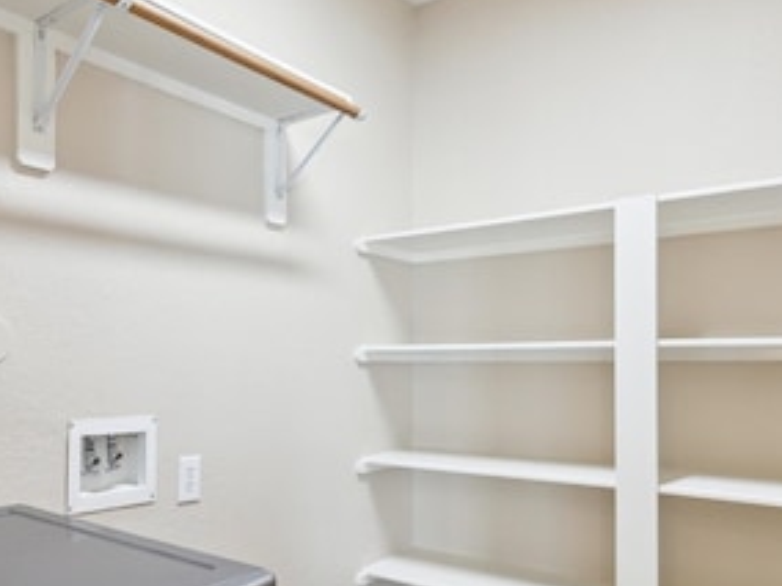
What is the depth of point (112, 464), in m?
1.581
